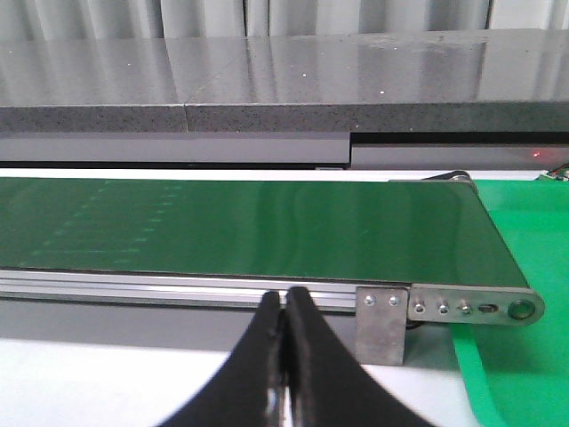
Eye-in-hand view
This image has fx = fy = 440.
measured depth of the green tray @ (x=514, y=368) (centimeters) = 30.5
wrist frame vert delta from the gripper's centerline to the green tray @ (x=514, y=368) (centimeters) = down: 14.3
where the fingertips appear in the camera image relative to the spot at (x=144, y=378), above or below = above
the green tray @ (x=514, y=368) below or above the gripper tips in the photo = below
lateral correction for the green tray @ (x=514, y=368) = right
